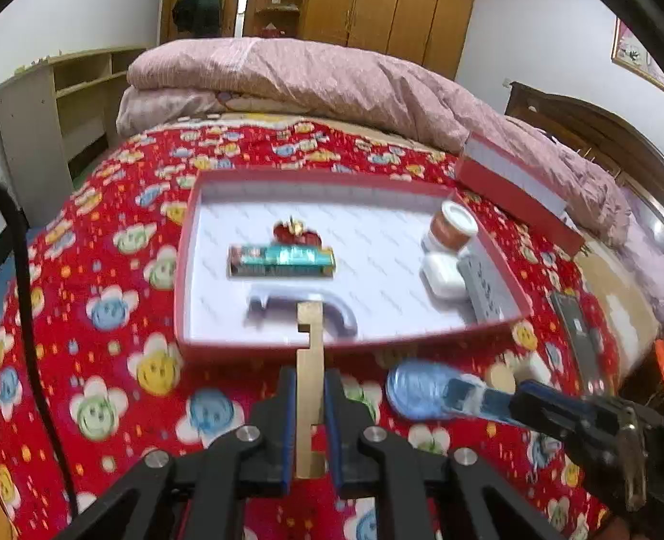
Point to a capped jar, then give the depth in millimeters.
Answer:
[451,227], 246 millimeters

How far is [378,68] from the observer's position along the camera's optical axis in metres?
0.670

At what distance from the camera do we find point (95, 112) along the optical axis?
47.65 inches

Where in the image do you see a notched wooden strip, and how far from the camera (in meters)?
(309,352), 0.119 meters

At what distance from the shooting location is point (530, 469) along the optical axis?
15.4cm

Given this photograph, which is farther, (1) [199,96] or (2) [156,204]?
(1) [199,96]

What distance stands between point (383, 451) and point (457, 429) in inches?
5.40

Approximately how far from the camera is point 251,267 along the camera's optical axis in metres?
0.206

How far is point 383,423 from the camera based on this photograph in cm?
16.1

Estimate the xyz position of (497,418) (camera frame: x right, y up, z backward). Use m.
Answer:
(0.094, -0.078, -0.129)

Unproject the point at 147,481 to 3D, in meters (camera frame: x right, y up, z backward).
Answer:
(-0.045, -0.051, -0.047)

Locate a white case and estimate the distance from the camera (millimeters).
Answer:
(441, 273), 234 millimeters

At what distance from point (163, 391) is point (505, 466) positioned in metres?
0.243

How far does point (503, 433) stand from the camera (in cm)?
17.2

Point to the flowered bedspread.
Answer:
(126, 357)

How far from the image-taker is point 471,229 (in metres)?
0.247

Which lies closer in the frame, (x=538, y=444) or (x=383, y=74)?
(x=538, y=444)

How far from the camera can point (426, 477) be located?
0.061m

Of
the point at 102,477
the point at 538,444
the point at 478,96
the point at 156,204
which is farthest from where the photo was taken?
the point at 478,96

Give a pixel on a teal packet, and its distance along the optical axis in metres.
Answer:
(281, 261), 0.211 metres

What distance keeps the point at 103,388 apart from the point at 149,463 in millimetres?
118

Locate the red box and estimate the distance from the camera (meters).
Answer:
[270,348], 0.147 meters

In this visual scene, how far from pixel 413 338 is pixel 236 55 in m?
0.770
